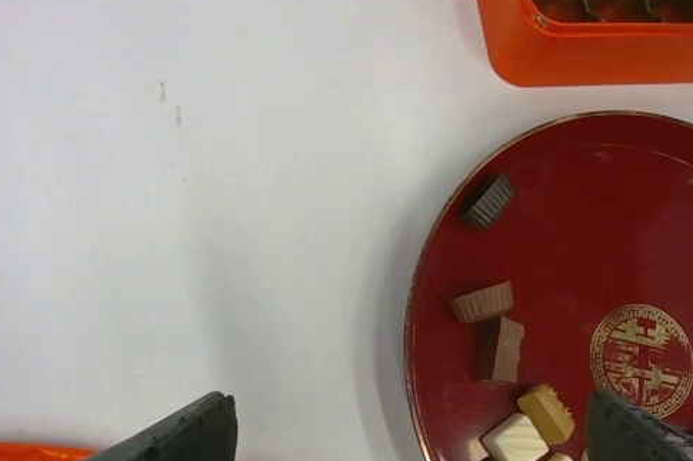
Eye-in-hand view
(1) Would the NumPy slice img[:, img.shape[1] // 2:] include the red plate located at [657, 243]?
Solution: yes
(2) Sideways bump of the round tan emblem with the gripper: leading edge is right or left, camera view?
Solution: right
